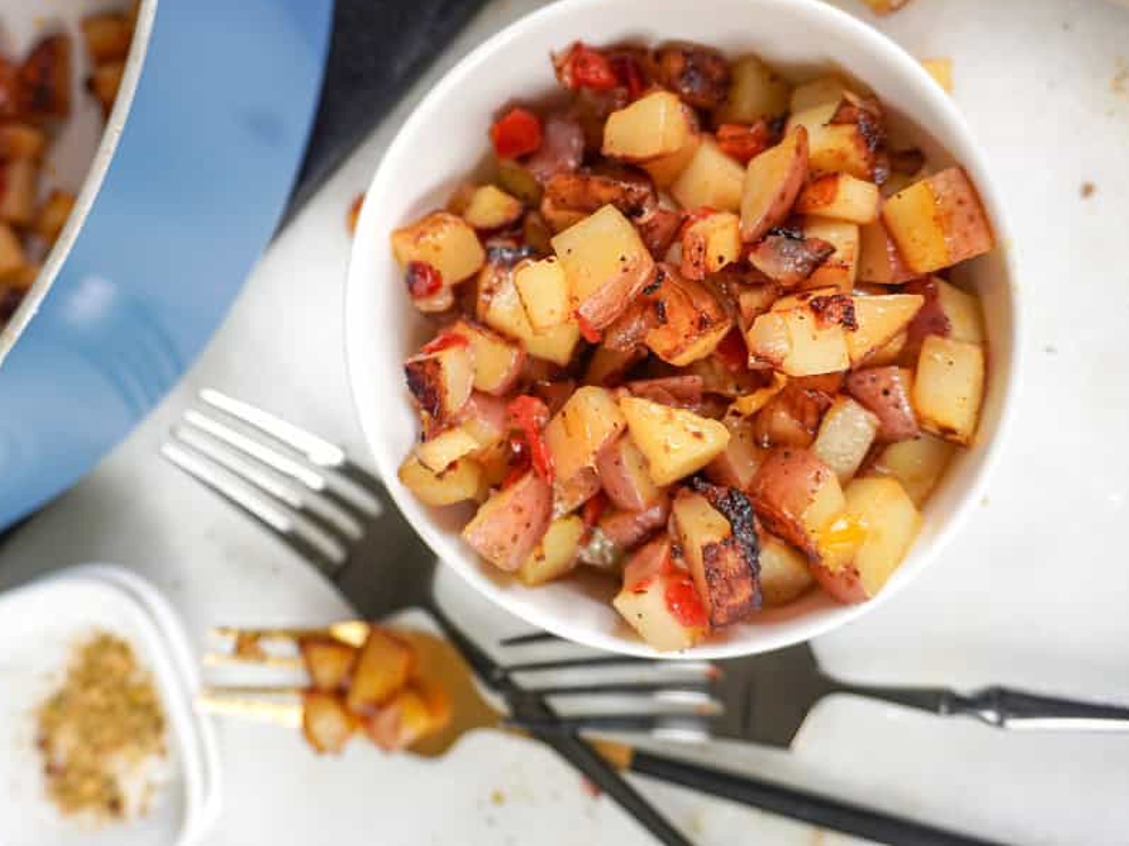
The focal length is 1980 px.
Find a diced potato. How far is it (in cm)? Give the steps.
Position in the image: (718, 556)
Edge pixels: (692, 492), (741, 618)
Size in pixels = √((741 - 692)² + (618 - 492)²) = 135 px
Actual size ≈ 2.6 cm
Depth = focal length × actual size / size in pixels = 1980 × 2.6 / 135 = 38.1 cm
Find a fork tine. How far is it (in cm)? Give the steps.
Position in the image: (271, 480)
Edge pixels: (172, 427), (363, 533)
Size in pixels = √((363 - 172)² + (533 - 427)²) = 218 px
Actual size ≈ 5.3 cm
Depth = focal length × actual size / size in pixels = 1980 × 5.3 / 218 = 48.1 cm
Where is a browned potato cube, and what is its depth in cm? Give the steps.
Position in the image: (938, 221)
Edge pixels: (883, 221), (987, 221)
Size in pixels = 987 - 883 = 104 px
Actual size ≈ 2.0 cm
Depth = focal length × actual size / size in pixels = 1980 × 2.0 / 104 = 38.1 cm
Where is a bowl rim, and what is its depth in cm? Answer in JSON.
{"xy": [944, 131], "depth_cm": 39.4}
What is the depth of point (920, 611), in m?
0.46
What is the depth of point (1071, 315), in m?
0.45
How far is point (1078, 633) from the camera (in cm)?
45.6
